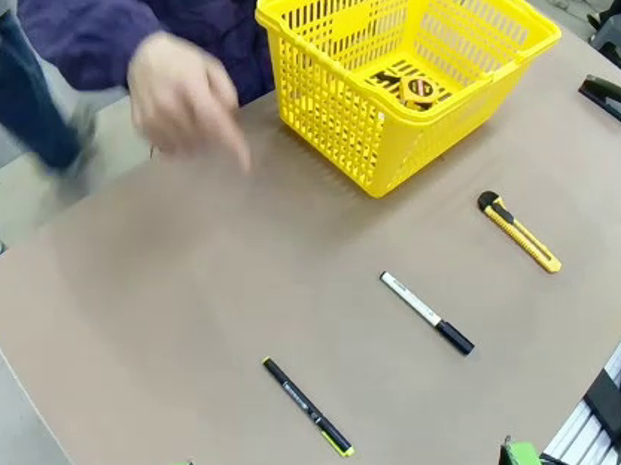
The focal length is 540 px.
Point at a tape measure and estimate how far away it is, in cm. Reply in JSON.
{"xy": [413, 84], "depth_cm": 77.8}
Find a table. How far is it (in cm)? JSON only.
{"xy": [182, 258], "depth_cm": 61.2}
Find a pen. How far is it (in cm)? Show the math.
Pixel: (304, 407)
Edge pixels: (264, 360), (350, 455)
Size in pixels = √((350 − 264)² + (455 − 360)²) = 128 px
Actual size ≈ 13.3 cm
Distance from the camera = focal length × actual size ÷ size in pixels = 540 × 13.3 ÷ 128 = 56.1 cm
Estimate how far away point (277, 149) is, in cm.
70.1
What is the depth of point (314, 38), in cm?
65.6
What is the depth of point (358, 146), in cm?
60.6
